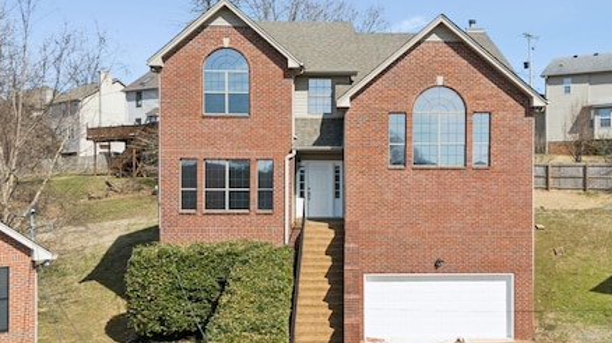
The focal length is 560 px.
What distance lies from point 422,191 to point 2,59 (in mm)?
19220

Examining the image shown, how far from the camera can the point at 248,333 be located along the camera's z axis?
12040 millimetres

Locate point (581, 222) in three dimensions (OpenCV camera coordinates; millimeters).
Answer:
(11242, 2072, 21965)

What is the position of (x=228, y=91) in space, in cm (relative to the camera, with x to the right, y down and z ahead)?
(-253, -264, 1868)

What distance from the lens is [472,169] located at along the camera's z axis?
1668cm

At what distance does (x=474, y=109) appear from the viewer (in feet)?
54.8

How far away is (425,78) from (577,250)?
360 inches

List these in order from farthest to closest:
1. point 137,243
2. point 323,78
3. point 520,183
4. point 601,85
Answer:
point 601,85
point 137,243
point 323,78
point 520,183

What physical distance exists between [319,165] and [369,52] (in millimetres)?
4749

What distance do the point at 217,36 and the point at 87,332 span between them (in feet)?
33.5

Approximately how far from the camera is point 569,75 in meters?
44.4

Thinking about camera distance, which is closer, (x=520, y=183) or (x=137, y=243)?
(x=520, y=183)

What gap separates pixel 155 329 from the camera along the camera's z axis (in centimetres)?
1618

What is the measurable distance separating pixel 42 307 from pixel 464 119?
15.8m

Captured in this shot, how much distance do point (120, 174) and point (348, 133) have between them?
2735 cm

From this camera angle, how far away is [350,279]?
14937mm

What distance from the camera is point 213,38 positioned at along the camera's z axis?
18.6 meters

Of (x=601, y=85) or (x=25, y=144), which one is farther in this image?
(x=601, y=85)

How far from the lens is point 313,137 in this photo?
19.7m

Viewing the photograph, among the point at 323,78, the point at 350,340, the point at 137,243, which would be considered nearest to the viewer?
the point at 350,340

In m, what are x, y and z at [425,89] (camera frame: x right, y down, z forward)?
(3.65, -2.49, 16.85)

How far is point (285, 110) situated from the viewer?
61.1 ft
